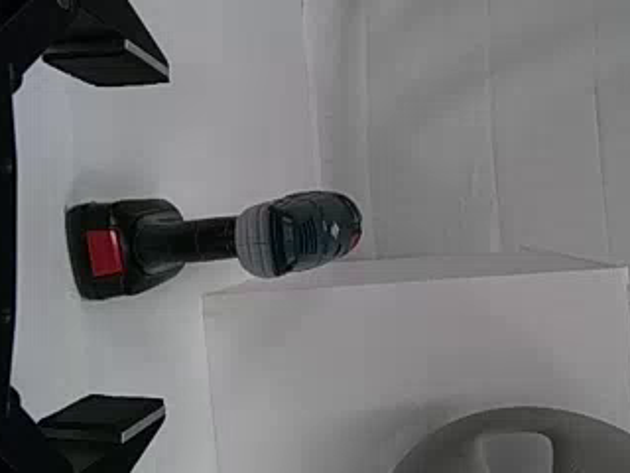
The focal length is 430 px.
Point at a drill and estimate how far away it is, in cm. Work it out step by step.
Pixel: (136, 241)
Opposite edges: (70, 253), (360, 228)
Size in pixels = √((360 - 70)² + (253 - 228)²) = 291 px
Real size ≈ 18.8 cm
Distance = focal length × real size / size in pixels = 430 × 18.8 / 291 = 27.8 cm
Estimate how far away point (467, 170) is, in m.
0.95
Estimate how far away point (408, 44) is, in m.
0.96
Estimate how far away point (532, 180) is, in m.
0.94
